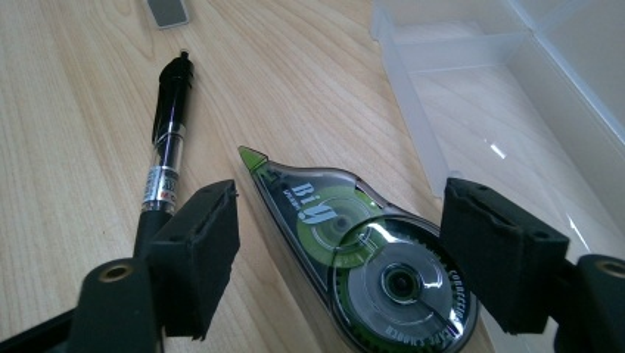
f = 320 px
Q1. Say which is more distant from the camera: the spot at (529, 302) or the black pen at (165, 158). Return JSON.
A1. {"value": "black pen at (165, 158)"}

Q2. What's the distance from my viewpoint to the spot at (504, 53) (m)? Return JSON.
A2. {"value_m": 0.17}

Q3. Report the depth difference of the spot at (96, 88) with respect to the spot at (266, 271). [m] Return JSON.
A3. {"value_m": 0.05}

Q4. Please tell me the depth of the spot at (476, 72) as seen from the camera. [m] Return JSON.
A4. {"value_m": 0.17}

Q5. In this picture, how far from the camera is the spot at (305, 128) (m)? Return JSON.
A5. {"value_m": 0.15}

